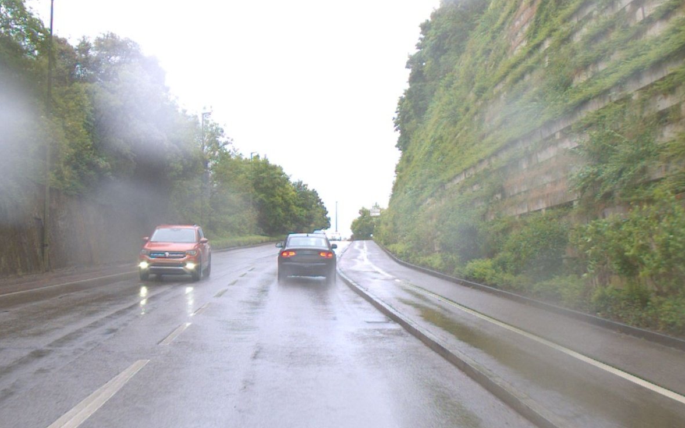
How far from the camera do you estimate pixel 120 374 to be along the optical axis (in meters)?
9.99

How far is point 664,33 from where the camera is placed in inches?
704

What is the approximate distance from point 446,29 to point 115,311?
201 ft

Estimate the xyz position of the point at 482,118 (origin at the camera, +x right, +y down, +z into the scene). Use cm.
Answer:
(540, -350, 3653)

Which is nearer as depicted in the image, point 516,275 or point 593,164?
point 593,164

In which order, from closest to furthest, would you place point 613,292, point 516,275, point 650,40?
point 613,292 < point 650,40 < point 516,275

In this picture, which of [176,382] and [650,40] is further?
[650,40]

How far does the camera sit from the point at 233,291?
23590mm

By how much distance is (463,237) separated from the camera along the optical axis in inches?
1038

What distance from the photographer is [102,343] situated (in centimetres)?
1259

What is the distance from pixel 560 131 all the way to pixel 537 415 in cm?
1566

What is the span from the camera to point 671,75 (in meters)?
16.4

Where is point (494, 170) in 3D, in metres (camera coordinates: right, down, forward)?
(4.48, -1.22, 27.79)

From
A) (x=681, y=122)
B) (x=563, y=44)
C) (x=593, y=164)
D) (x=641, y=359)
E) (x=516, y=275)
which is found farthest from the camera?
(x=563, y=44)

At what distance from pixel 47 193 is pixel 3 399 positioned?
21267 mm

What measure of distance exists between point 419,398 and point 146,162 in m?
30.1

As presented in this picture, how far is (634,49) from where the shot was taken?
18979mm

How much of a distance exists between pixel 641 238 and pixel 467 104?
2865 cm

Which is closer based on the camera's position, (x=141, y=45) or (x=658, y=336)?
(x=658, y=336)

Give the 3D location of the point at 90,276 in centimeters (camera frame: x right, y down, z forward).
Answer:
(-794, 188, 2941)

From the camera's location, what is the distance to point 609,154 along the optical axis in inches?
727

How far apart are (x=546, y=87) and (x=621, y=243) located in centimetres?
1196

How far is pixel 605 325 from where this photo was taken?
14.0 m
